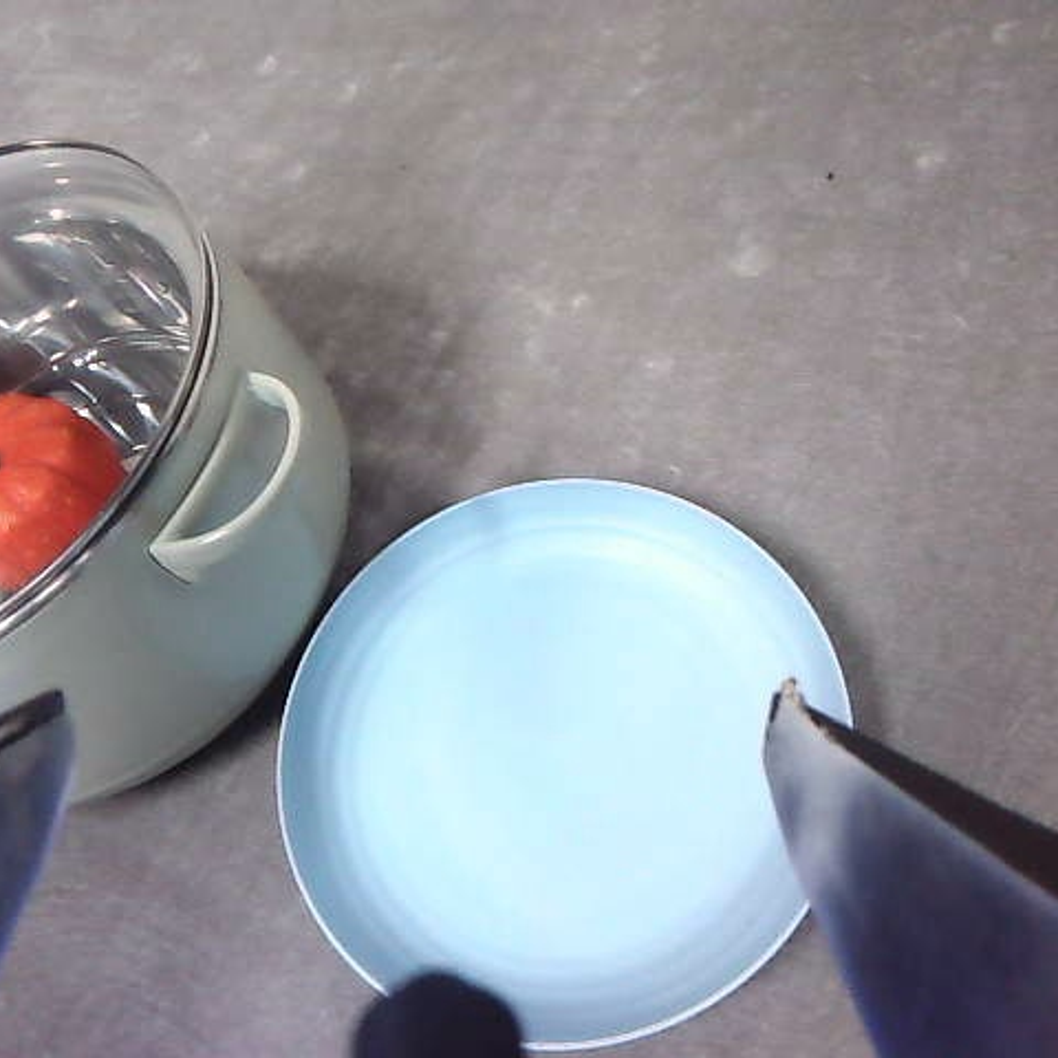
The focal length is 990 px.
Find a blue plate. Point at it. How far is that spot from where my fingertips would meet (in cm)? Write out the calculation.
Where the fingertips would meet: pixel (422, 717), depth: about 13.4 cm
Blue plate: pixel (525, 805), depth: about 35.4 cm
Forward = object depth - fingertip depth = 35.4 - 13.4 = 22.0 cm
Right of the fingertips: about 3.7 cm
Down from the fingertips: about 7.4 cm
Total distance = sqrt(forward^2 + right^2 + down^2) = sqrt(22.0^2 + 3.7^2 + 7.4^2) = 23.5 cm
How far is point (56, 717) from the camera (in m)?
0.12
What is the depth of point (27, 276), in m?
0.43
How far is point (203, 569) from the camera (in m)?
0.33
